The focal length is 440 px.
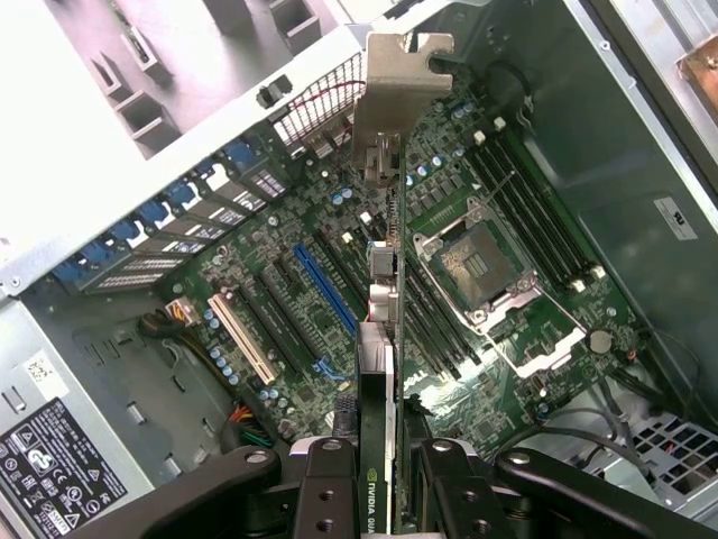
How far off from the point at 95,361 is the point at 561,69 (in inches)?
12.92

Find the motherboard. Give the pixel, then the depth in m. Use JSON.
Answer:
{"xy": [494, 337], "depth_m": 0.376}

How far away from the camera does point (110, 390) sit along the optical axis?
0.25 m

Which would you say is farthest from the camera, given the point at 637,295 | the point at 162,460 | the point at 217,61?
the point at 217,61

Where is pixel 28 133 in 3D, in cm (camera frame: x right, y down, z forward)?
(-29.4, -12.6, 38.9)

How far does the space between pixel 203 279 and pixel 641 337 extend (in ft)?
1.24

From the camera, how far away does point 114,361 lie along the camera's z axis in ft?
0.90

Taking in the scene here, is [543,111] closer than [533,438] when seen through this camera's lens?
Yes

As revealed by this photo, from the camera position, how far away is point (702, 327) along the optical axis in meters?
0.30

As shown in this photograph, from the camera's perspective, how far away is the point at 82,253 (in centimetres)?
25.4

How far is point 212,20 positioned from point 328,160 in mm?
166

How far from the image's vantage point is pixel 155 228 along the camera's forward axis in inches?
10.54

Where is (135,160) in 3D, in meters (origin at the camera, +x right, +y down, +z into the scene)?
(-0.199, -0.102, 0.391)

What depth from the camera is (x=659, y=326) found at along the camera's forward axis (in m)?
0.36

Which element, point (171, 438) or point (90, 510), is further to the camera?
point (171, 438)

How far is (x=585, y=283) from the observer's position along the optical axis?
1.192ft

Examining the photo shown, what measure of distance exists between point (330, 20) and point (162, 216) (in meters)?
0.24

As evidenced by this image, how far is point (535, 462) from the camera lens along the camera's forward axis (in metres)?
0.10

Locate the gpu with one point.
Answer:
(379,371)
